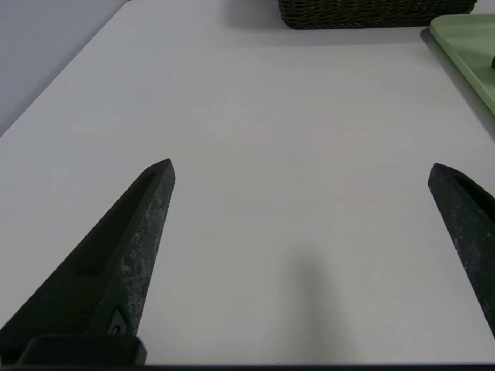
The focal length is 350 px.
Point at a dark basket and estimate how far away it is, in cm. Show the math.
Pixel: (315, 7)
Opposite edges: (279, 7), (472, 7)
Apparent size = 472 - 279 = 193 px
Real size ≈ 23.6 cm
Distance from the camera = focal length * real size / apparent size = 350 * 23.6 / 193 = 42.8 cm
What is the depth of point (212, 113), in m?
0.31
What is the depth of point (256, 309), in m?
0.18
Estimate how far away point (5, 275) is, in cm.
20.3
